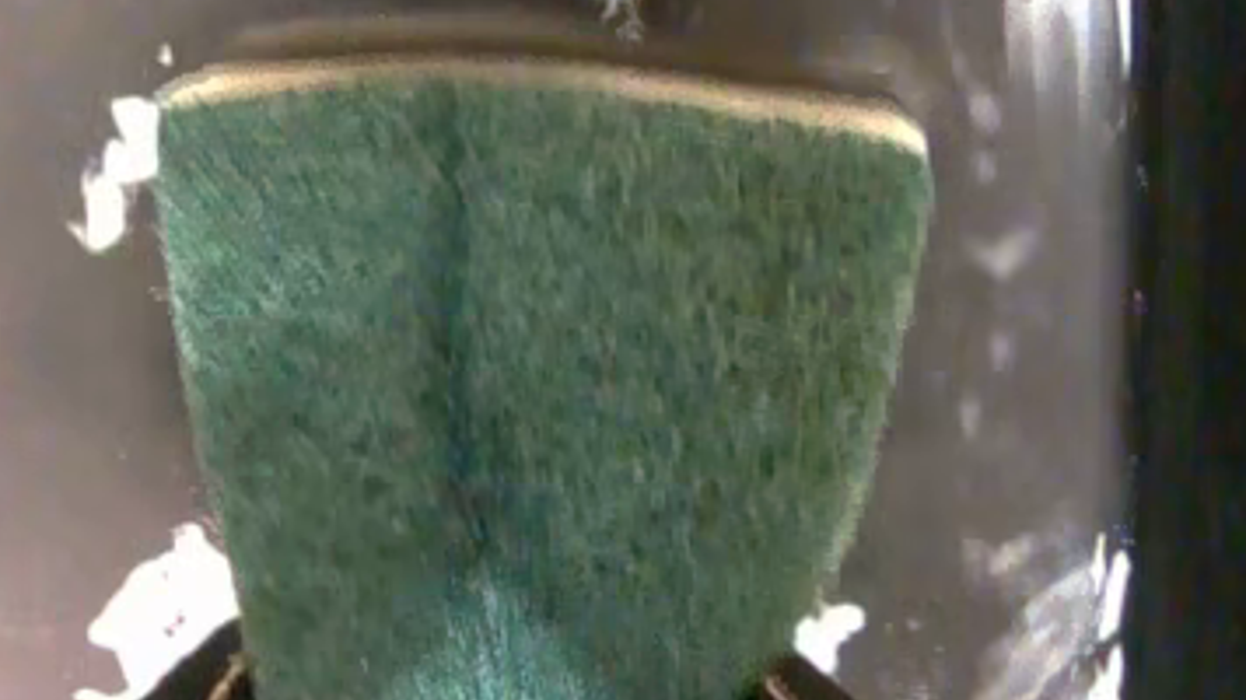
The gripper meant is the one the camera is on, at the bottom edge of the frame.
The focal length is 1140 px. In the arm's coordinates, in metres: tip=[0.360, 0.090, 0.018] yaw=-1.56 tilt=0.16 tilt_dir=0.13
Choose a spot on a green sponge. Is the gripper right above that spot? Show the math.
Green sponge: at (547, 271)
Going straight down, the gripper lands at: (491, 685)
Offset right in the picture ≈ 0.004 m
Offset up in the picture ≈ 0.038 m
Picture right, in the arm's axes = (cos(yaw), sin(yaw)) = (cos(-1.56), sin(-1.56)) = (0.011, -1.000)
Picture up, in the arm's axes = (-sin(yaw), cos(yaw)) = (1.000, 0.011)
Move = offset right · picture right + offset up · picture up = 0.004 · (0.011, -1.000) + 0.038 · (1.000, 0.011) = (0.038, -0.004) m
Target = tip + move = (0.360, 0.090) + (0.038, -0.004) = (0.398, 0.086) m
Distance to move = √(0.038² + (-0.004)²) = 0.038 m
Lined up (within 0.02 m)? 0.038 ≥ 0.02, so no
